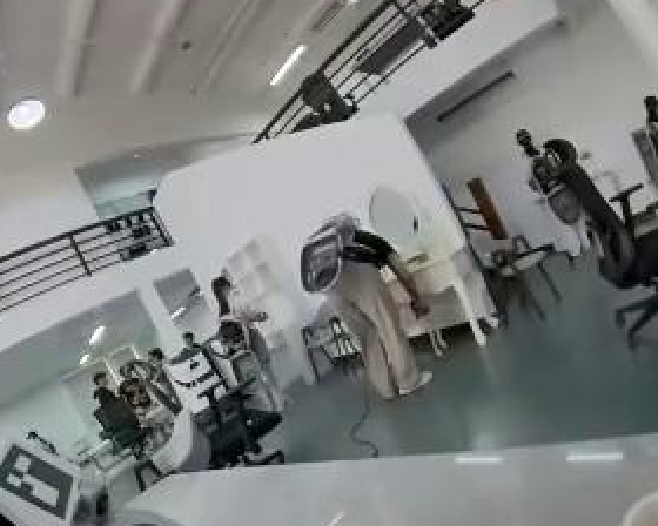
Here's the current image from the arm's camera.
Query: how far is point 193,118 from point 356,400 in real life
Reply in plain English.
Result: Taking depth into account, point 356,400 and point 193,118 are 7075 millimetres apart.
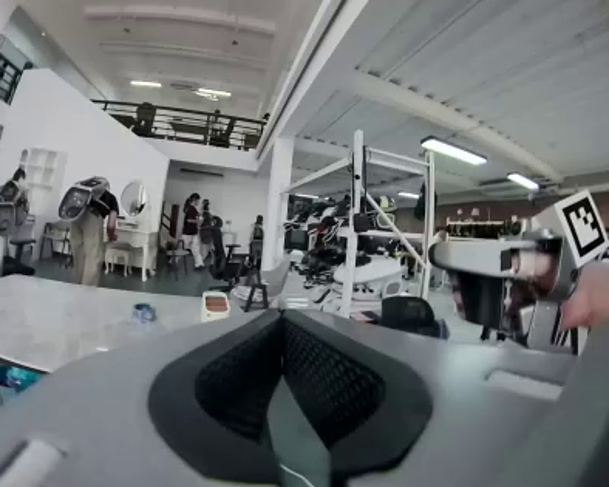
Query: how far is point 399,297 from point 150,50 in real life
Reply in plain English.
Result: Taking depth into account, point 150,50 and point 399,297 are 8946 millimetres apart.
